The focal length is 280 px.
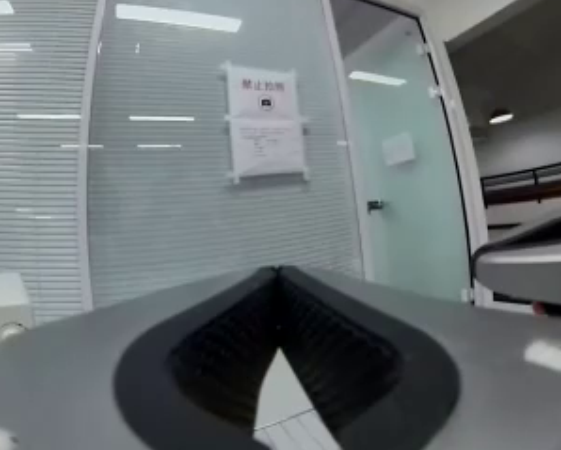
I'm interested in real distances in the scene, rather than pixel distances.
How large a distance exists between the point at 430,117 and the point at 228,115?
1.48m

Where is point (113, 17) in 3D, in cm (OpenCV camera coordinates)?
(-65.5, -75.3, 78.1)

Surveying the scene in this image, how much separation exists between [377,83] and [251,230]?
64.92 inches

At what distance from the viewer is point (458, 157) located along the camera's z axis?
1665 mm

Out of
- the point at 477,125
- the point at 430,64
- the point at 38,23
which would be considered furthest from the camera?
the point at 477,125

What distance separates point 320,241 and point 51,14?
4.685ft

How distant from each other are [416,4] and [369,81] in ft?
2.29

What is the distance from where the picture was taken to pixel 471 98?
389.3cm

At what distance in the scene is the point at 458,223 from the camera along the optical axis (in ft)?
5.73

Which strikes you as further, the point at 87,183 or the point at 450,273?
the point at 450,273

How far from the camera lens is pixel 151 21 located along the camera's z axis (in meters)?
0.85

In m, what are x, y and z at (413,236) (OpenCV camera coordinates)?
(0.981, 0.119, 2.077)

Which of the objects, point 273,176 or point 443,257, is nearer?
point 273,176

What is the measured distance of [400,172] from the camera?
207.8 centimetres

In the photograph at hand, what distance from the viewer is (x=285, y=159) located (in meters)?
1.11

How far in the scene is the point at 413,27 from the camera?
1.60 m

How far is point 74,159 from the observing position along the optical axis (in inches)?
31.04

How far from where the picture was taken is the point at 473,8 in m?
1.36

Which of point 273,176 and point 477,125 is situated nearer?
point 273,176

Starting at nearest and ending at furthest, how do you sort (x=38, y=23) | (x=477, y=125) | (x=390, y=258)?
1. (x=38, y=23)
2. (x=390, y=258)
3. (x=477, y=125)

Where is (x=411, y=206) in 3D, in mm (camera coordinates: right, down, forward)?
(969, -104, 2045)

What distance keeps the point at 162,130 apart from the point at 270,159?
1.382 feet

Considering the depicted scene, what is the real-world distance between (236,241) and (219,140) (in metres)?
0.38
